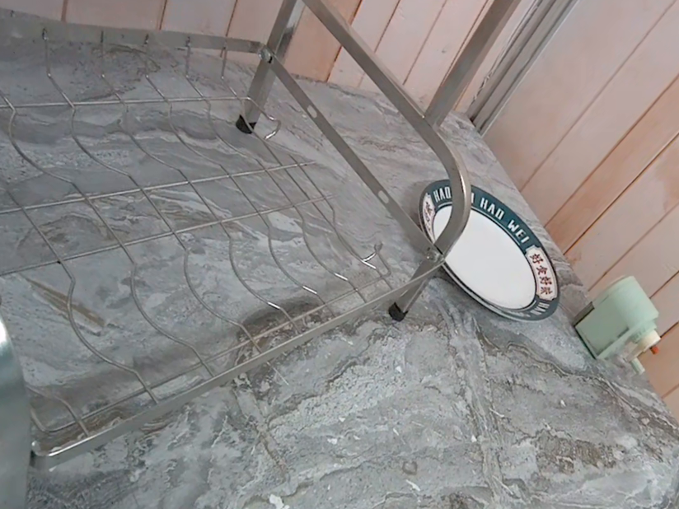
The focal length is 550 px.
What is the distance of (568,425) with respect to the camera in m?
0.520

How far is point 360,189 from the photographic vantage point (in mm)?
621

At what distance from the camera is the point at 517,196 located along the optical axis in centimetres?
79.6

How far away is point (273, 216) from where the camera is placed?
1.755 ft

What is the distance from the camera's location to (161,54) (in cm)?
61.5

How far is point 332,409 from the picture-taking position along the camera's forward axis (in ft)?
1.392

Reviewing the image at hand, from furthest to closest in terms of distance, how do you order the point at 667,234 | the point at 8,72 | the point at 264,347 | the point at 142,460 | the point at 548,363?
the point at 667,234 → the point at 548,363 → the point at 8,72 → the point at 264,347 → the point at 142,460

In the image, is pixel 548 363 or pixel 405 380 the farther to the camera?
pixel 548 363

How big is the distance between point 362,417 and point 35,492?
196 millimetres

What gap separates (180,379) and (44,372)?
7.0cm

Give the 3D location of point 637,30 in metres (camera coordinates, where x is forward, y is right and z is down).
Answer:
(0.715, 0.410, -0.294)

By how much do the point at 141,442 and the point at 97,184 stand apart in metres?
0.197

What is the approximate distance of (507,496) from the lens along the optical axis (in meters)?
0.433

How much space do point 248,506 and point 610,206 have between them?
25.00 inches

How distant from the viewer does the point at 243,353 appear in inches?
16.91

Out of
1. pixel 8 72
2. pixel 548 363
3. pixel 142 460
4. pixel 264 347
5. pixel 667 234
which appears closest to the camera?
pixel 142 460

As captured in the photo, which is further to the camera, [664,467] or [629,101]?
[629,101]

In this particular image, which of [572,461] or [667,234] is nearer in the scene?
[572,461]

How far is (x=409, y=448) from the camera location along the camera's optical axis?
428 millimetres

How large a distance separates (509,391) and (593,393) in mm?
134

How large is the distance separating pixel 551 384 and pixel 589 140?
0.399 meters

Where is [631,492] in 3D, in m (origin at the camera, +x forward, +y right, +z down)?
(0.494, 0.293, 0.228)

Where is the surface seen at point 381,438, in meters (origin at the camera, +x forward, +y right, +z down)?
(0.425, 0.033, 0.133)
